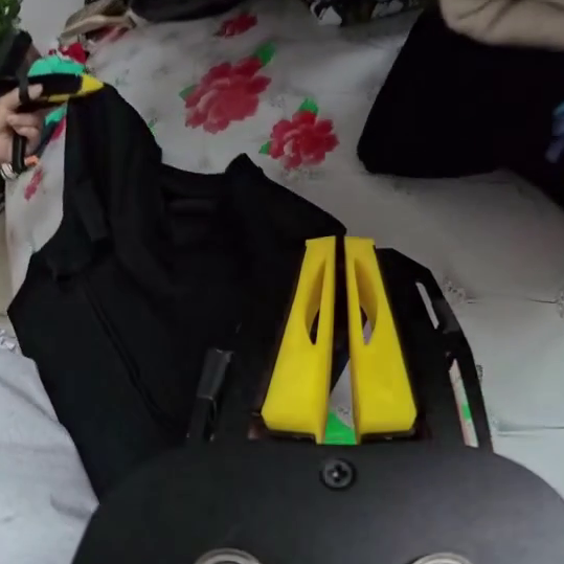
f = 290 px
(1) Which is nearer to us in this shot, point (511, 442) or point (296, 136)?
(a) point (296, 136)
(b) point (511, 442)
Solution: (b)
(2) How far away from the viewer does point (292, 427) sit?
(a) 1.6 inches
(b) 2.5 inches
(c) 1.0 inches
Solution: (b)
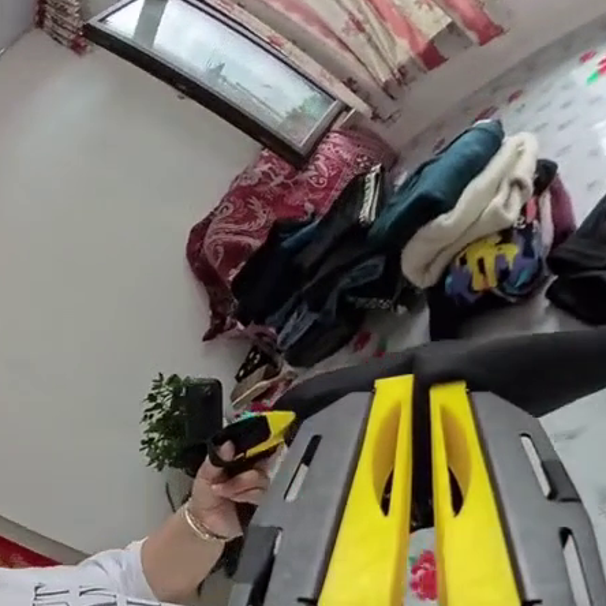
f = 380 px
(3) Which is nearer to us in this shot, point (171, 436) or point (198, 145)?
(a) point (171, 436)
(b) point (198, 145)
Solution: (a)
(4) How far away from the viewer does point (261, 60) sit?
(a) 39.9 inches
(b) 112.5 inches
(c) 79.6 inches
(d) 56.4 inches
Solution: (c)
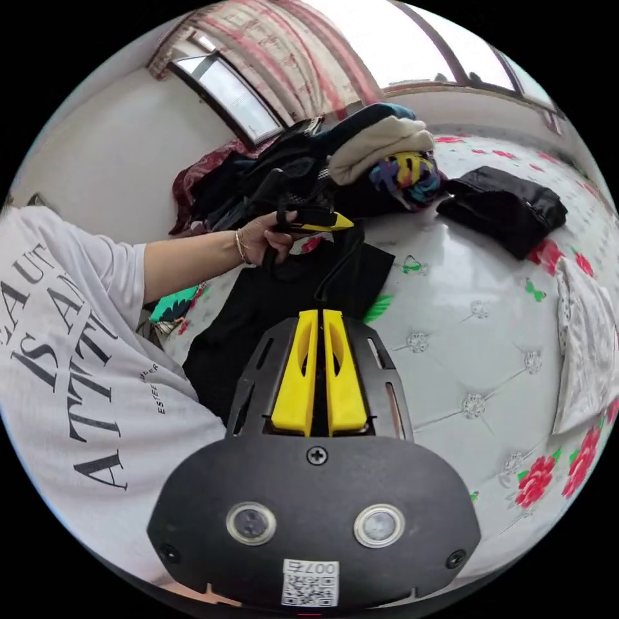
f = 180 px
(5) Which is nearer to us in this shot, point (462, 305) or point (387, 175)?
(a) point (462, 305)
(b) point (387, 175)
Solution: (a)
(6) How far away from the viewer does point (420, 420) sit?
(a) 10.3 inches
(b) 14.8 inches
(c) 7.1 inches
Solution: (c)
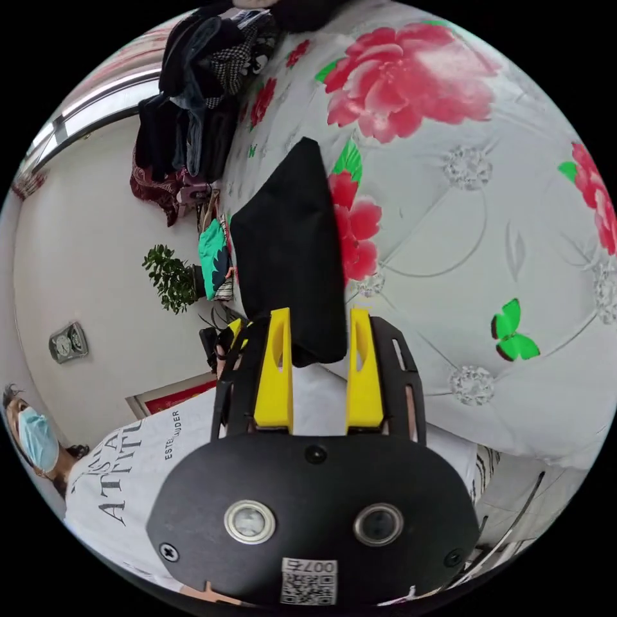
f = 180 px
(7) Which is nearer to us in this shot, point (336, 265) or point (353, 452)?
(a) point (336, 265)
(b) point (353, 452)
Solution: (b)
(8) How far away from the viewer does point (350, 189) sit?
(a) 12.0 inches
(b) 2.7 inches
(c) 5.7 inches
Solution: (c)
